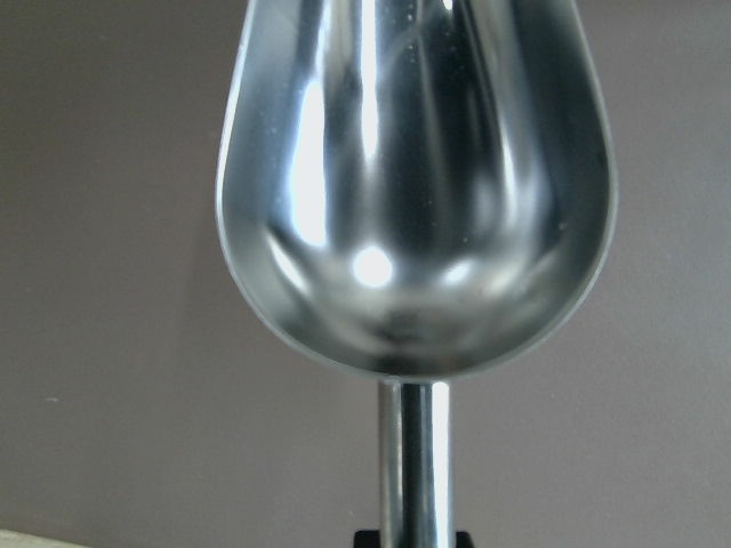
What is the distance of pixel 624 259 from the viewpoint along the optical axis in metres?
0.310

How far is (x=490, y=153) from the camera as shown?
157 mm

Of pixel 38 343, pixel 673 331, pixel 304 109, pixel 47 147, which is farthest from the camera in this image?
pixel 673 331

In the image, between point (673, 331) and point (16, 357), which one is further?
point (673, 331)

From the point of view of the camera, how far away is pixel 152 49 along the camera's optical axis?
26.7 cm

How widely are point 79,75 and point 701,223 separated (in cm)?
35.1

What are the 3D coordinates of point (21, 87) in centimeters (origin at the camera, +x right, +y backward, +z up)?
(-17.6, -26.7, 9.4)

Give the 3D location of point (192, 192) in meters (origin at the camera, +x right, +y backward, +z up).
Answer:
(-0.094, -0.284, 0.043)

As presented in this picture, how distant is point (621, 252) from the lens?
0.309 metres

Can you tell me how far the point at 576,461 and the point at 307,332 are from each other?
27.3 cm

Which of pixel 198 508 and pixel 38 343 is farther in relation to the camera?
pixel 198 508

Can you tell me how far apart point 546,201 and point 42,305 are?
0.271 metres

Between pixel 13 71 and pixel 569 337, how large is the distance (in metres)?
0.336

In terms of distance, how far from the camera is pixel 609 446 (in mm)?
338

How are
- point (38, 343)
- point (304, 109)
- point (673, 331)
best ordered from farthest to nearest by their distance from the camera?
point (673, 331) > point (38, 343) > point (304, 109)

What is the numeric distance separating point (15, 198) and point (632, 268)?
1.136ft

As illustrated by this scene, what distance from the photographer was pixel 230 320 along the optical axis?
0.990 feet

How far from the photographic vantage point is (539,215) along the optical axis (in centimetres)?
16.4

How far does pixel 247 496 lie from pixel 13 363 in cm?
15.6

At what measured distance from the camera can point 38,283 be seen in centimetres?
29.0

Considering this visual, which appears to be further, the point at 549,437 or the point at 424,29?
the point at 549,437

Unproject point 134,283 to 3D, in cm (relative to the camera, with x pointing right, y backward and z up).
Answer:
(-12.9, -29.3, -0.6)

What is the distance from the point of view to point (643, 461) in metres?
0.342
